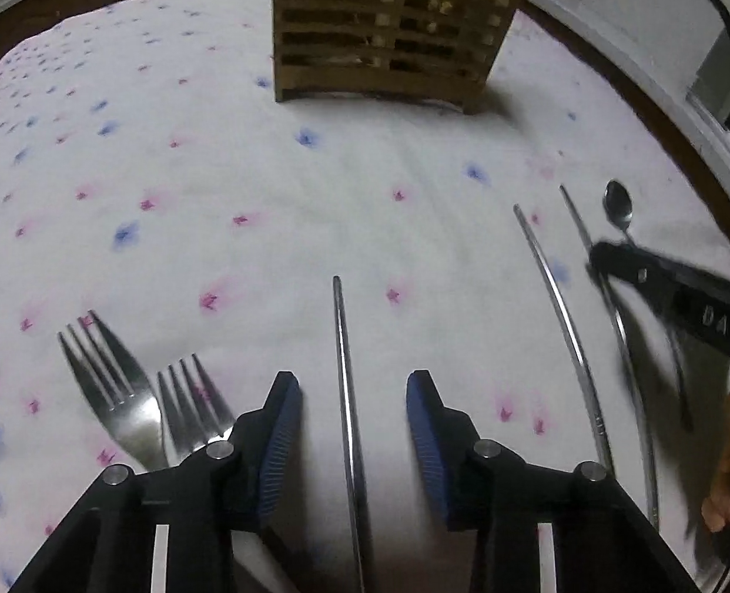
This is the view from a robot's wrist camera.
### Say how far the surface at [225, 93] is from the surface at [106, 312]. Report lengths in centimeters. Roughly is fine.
16 centimeters

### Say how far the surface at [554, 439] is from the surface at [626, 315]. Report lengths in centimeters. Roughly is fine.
9 centimeters

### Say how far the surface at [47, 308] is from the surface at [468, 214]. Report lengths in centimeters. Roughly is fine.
21 centimeters

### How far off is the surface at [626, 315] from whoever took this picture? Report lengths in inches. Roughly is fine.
6 inches

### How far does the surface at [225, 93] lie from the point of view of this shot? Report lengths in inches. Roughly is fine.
8 inches

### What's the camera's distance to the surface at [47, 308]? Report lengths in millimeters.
120 millimeters

